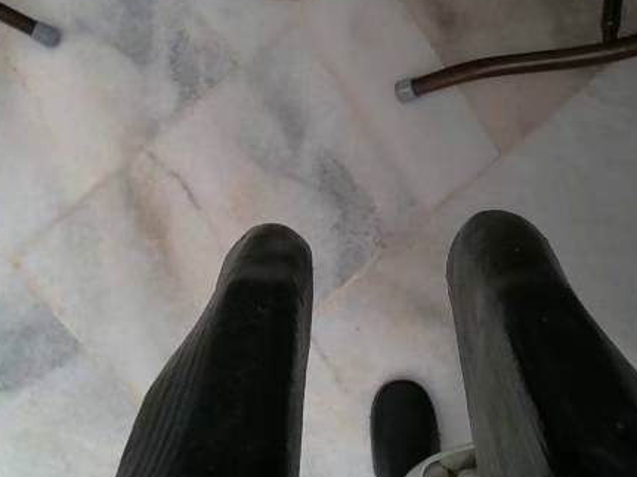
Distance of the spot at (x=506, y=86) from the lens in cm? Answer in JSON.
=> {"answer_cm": 69.2}
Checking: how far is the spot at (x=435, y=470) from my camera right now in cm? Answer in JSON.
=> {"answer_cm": 34.6}
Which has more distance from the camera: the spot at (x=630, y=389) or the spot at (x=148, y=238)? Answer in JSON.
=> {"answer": "spot at (x=148, y=238)"}
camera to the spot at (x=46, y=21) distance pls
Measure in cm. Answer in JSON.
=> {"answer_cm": 74.1}
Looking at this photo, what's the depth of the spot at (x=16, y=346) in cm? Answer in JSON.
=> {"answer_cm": 68.2}
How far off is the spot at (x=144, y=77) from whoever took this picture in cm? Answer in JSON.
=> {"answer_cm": 71.7}
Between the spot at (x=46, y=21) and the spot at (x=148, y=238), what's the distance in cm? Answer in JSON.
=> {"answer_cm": 30.8}
